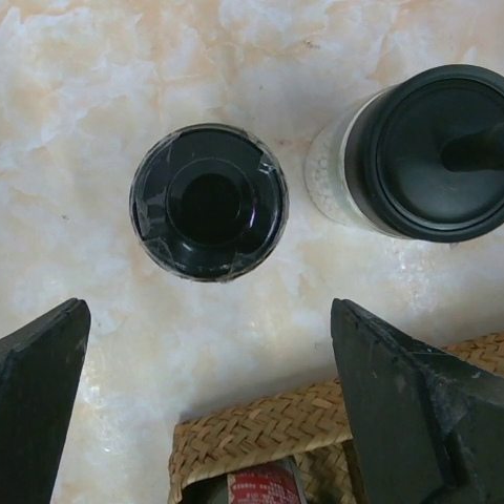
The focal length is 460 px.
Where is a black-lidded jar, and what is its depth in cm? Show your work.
Location: (424, 162)
Opposite edges: (394, 86), (463, 239)
Size in the image = √((463 − 394)² + (239 − 86)²) = 168 px
True size ≈ 5.9 cm
Distance from the camera = focal length × true size / size in the image = 460 × 5.9 / 168 = 16.2 cm
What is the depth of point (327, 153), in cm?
20.8
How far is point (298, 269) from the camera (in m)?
0.273
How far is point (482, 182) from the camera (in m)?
0.155
